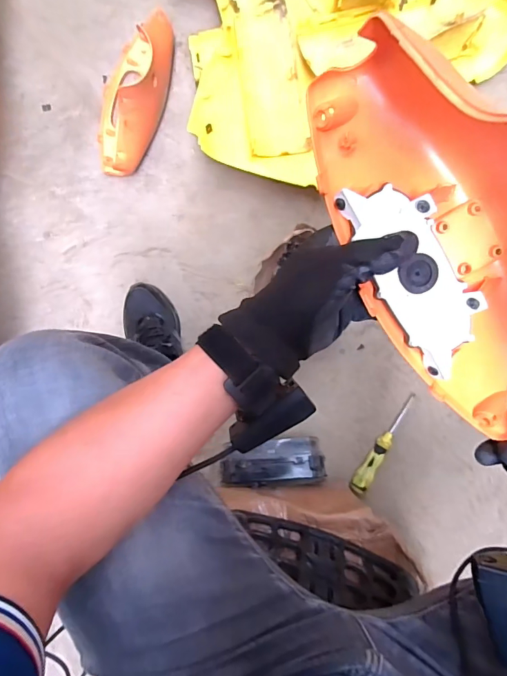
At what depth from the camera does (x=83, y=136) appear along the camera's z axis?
819mm

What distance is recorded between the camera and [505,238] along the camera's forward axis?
0.997 ft

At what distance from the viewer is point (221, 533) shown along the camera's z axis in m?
0.375

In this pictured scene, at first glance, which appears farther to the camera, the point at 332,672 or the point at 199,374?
the point at 332,672

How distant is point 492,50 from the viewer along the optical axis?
78.2 cm

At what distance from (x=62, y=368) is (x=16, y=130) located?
72.4cm

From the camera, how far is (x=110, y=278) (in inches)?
32.20

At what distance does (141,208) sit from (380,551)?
730 millimetres

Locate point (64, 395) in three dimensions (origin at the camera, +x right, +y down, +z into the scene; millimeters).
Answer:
(-138, 42, 300)

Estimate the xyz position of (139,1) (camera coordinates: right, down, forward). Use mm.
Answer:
(-223, -662, 817)

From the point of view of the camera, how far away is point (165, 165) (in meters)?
0.815

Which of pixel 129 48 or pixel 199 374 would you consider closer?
pixel 199 374

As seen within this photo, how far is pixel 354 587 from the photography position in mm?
532

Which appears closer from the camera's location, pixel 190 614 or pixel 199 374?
pixel 199 374

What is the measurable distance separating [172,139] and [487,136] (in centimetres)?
68.8

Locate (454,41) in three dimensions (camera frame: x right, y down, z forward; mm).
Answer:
(380, -561, 793)

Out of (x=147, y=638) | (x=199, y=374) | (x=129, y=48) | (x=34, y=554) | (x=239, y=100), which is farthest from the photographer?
(x=129, y=48)

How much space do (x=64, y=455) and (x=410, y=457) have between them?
67.5 cm

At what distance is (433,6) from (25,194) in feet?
2.737

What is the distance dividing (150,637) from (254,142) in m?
0.698

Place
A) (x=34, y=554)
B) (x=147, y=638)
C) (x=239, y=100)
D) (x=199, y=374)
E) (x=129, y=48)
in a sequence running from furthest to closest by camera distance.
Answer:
(x=129, y=48)
(x=239, y=100)
(x=147, y=638)
(x=199, y=374)
(x=34, y=554)

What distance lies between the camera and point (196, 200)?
0.810 meters

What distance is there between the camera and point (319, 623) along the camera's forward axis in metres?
0.394
